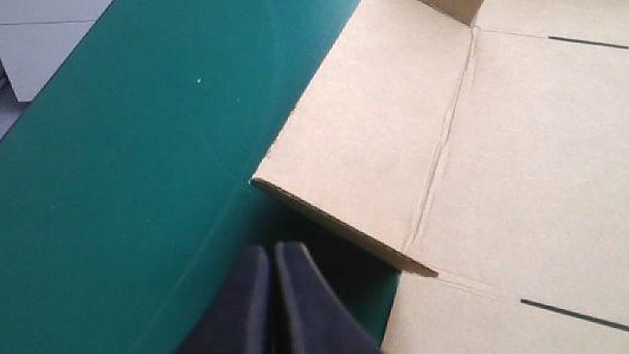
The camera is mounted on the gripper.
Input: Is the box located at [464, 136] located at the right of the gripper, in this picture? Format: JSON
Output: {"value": true}
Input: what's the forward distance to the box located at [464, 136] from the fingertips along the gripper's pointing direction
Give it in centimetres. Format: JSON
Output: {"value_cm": 28}
